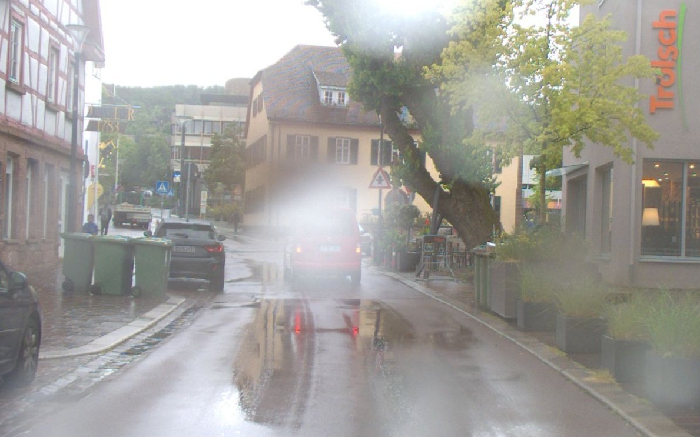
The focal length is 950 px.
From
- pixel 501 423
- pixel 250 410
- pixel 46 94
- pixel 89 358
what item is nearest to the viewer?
pixel 501 423

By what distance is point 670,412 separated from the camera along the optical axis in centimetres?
752

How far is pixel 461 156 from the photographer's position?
938 inches

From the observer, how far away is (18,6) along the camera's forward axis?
20.7m

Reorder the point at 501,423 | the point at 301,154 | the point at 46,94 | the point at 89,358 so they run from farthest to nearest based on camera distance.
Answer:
1. the point at 301,154
2. the point at 46,94
3. the point at 89,358
4. the point at 501,423

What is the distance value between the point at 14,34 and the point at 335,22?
9.19m

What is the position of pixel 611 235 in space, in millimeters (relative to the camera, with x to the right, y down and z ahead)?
(7339, 449, 26249)

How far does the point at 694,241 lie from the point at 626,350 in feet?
50.6

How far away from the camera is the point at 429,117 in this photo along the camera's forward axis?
24375 mm

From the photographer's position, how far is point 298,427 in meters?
7.18

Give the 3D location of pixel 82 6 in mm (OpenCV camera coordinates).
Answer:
(-7198, -5451, 26210)

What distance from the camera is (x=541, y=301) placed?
532 inches

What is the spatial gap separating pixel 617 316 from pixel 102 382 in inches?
198

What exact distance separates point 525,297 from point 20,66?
12.8m

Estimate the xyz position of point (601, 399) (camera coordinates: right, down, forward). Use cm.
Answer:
(218, 150, 814)

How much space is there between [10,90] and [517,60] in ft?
36.7

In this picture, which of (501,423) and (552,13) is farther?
(552,13)

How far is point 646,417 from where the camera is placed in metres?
7.20

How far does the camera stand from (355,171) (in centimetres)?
6170

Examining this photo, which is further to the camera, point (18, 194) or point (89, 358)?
point (18, 194)

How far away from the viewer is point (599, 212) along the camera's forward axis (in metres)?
26.2

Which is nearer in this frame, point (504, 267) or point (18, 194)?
point (504, 267)

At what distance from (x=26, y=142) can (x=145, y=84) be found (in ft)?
90.0
